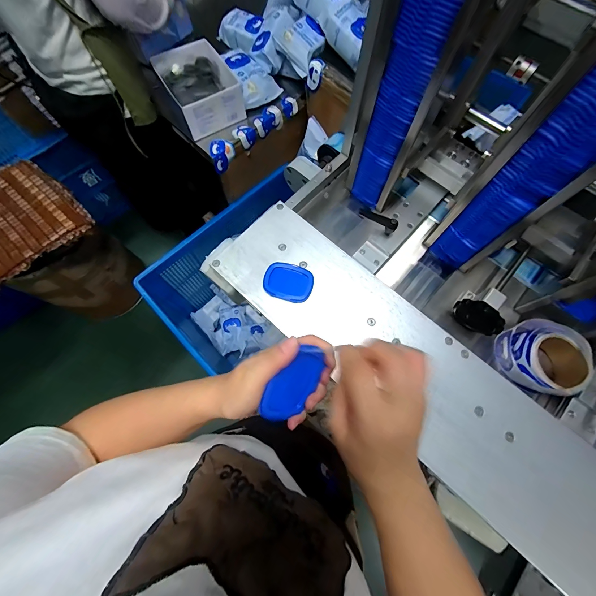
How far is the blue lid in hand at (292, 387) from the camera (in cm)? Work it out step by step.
Opposite edges: (316, 346), (271, 421)
Physical span ~ 8.6 cm
Span in pixels = sqrt((316 - 271)**2 + (421 - 346)**2) = 87 px
Focal length ~ 280 px
Depth = focal length * physical span / span in pixels = 280 * 8.6 / 87 = 27.7 cm
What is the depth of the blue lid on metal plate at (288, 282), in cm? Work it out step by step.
Opposite edges: (263, 276), (312, 289)
Physical span ~ 8.5 cm
Span in pixels = sqrt((312 - 263)**2 + (289 - 276)**2) = 51 px
Depth = focal length * physical span / span in pixels = 280 * 8.5 / 51 = 46.7 cm
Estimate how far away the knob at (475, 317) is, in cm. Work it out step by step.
Opposite edges: (452, 309), (505, 324)
Physical span ~ 9.0 cm
Span in pixels = sqrt((505 - 452)**2 + (324 - 309)**2) = 55 px
Depth = focal length * physical span / span in pixels = 280 * 9.0 / 55 = 45.8 cm
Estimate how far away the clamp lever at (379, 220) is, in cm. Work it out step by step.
Opposite edges: (361, 207), (394, 231)
Physical span ~ 7.2 cm
Span in pixels = sqrt((394 - 361)**2 + (231 - 207)**2) = 41 px
Depth = focal length * physical span / span in pixels = 280 * 7.2 / 41 = 49.2 cm
